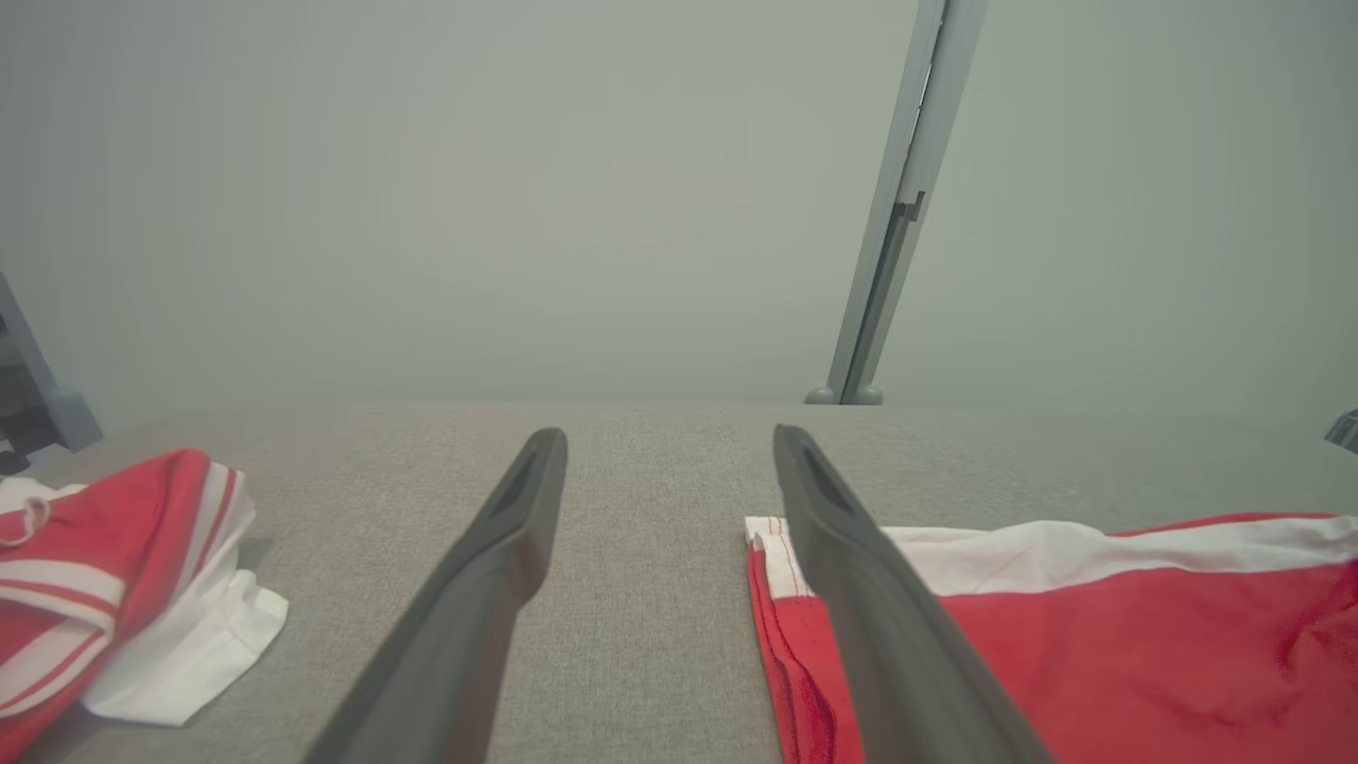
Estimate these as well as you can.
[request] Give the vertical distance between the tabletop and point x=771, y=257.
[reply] 6.3 cm
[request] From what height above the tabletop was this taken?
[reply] 18.2 cm
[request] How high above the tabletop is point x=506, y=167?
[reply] 14.9 cm
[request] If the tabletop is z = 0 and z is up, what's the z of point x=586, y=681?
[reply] 0.0 cm
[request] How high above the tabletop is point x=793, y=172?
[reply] 16.0 cm
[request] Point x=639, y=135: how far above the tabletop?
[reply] 18.7 cm
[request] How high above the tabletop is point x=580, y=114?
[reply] 20.4 cm
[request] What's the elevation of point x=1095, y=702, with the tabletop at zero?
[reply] 2.1 cm
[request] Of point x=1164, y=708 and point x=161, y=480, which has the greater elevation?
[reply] point x=161, y=480
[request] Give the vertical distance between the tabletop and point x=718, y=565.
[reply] 0.0 cm
